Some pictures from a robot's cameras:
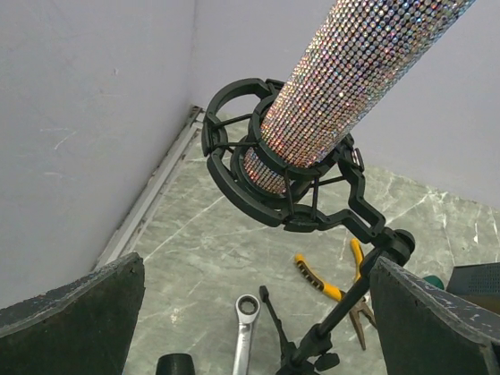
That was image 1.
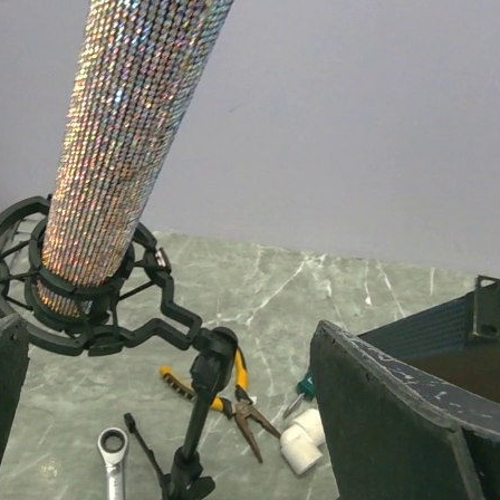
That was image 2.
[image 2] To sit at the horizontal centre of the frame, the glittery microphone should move right.
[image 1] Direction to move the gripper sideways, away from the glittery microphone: left.
